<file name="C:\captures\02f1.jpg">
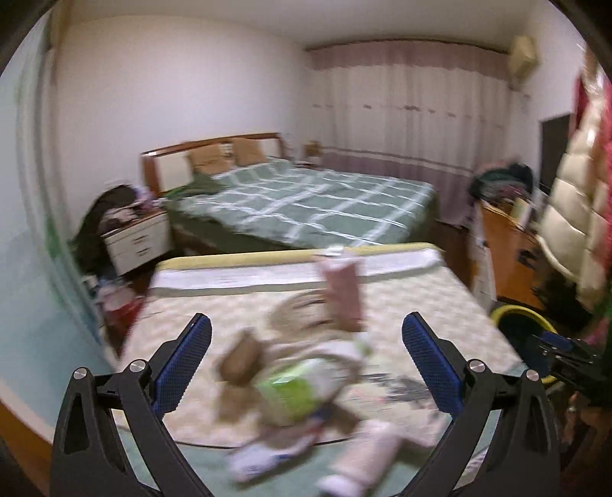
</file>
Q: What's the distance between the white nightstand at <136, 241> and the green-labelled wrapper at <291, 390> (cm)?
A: 195 cm
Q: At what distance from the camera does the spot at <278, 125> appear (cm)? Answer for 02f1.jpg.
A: 296 cm
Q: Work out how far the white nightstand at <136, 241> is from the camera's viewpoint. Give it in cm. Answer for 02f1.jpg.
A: 157 cm
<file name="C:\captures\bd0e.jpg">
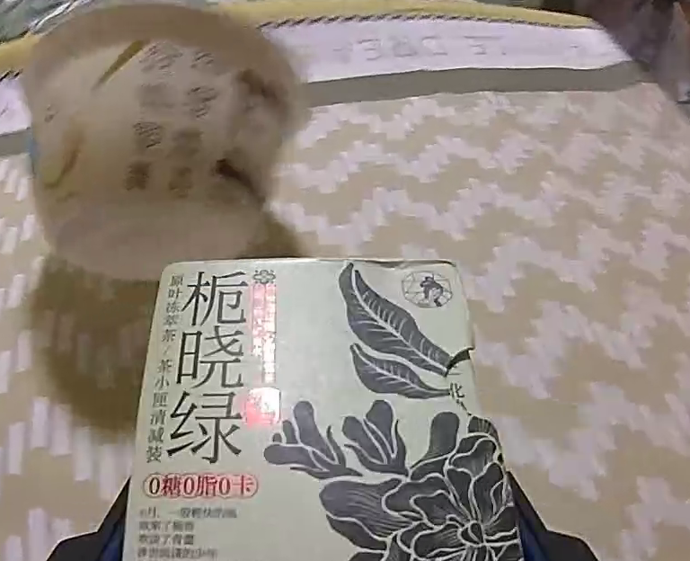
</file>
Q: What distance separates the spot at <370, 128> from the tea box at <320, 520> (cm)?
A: 21 cm
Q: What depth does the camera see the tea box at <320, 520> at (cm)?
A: 8 cm
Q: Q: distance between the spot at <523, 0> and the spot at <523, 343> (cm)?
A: 127 cm
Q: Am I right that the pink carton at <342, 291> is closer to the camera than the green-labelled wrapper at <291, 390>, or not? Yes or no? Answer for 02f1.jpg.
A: no
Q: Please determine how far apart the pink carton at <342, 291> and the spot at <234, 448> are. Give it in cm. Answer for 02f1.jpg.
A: 23 cm
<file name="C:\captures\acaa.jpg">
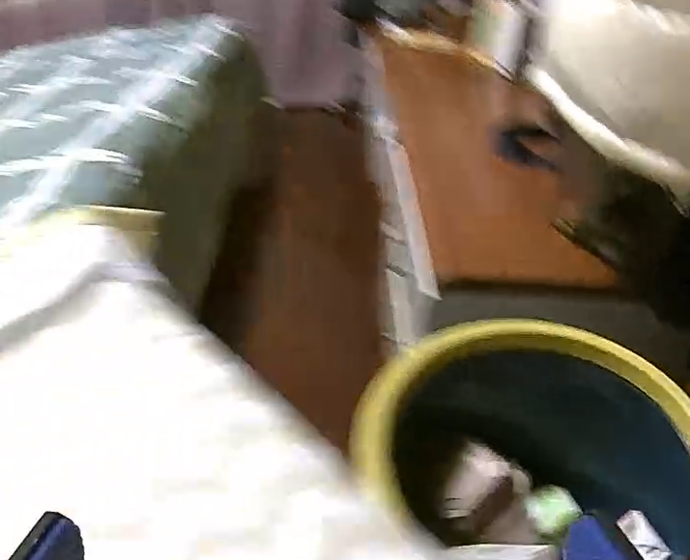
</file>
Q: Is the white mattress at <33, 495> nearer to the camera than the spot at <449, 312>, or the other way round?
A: the white mattress at <33, 495>
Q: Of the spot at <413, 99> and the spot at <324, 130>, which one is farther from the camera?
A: the spot at <324, 130>
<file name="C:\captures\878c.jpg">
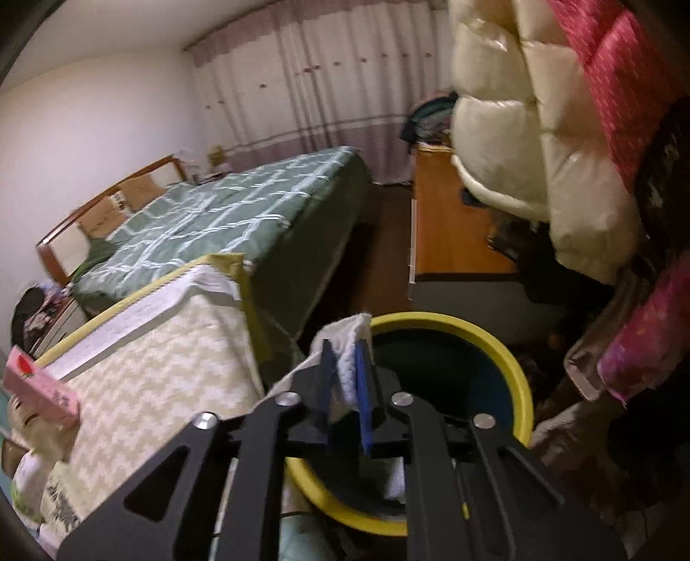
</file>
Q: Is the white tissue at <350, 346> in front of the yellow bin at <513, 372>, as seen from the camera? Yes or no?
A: yes
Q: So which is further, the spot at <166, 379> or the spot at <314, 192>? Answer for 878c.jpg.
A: the spot at <314, 192>
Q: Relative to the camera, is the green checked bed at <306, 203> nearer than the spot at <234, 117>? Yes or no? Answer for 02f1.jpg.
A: yes
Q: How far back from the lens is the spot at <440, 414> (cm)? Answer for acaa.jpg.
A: 40 cm
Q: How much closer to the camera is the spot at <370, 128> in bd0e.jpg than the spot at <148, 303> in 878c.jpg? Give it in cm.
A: 7 cm
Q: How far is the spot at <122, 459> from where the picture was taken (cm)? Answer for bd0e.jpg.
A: 14 cm
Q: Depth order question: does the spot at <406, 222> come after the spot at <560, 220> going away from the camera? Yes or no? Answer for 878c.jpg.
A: yes
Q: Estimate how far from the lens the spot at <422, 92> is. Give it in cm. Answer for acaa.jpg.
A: 134 cm
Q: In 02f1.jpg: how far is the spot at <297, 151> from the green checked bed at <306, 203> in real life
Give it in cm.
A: 234 cm
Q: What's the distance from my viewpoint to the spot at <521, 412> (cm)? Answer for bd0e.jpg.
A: 16 cm
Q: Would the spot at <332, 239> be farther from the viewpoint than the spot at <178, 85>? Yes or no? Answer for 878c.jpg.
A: no
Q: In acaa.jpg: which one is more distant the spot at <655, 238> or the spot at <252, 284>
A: the spot at <252, 284>
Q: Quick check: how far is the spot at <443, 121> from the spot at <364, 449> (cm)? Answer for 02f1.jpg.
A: 324 cm
